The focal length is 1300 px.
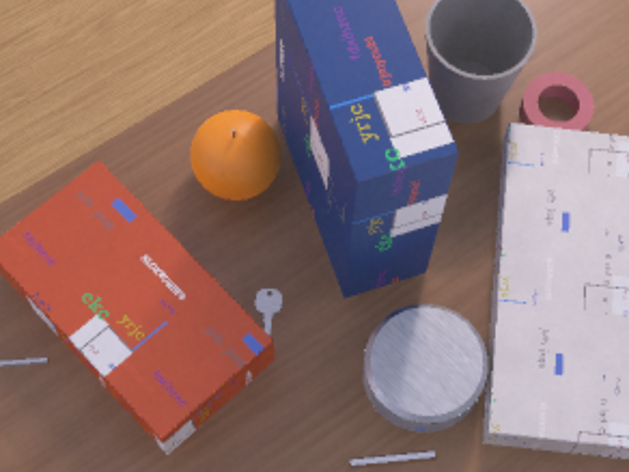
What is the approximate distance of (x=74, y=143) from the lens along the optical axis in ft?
6.037

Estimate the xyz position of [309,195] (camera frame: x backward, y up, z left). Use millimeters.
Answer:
(-950, 30, 3)

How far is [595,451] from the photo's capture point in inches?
34.77

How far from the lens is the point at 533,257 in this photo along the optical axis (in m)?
0.915

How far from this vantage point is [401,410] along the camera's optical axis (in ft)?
2.855

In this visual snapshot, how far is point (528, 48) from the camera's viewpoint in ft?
3.016

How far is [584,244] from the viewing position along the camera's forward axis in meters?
0.920

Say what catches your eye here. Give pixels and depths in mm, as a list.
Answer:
- cup (479,46): 990 mm
- can (425,367): 881 mm

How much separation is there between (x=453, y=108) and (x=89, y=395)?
1.102ft

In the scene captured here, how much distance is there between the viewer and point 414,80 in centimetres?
77.5

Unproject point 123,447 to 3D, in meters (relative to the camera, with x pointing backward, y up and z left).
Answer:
(-0.893, -0.144, 0.129)

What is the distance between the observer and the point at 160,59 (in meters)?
1.893
